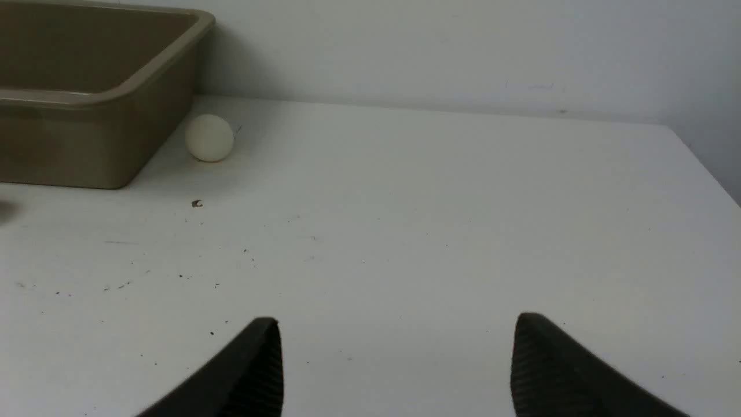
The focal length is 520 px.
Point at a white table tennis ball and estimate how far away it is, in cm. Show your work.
Location: (209, 136)
Endpoints: (185, 138), (233, 138)
Size in pixels = 233 - 185 = 48 px
True size: about 4.0 cm
Depth = focal length * true size / size in pixels = 520 * 4.0 / 48 = 43.3 cm
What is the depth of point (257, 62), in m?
0.575
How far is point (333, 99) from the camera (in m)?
0.600
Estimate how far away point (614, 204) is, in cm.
46.2
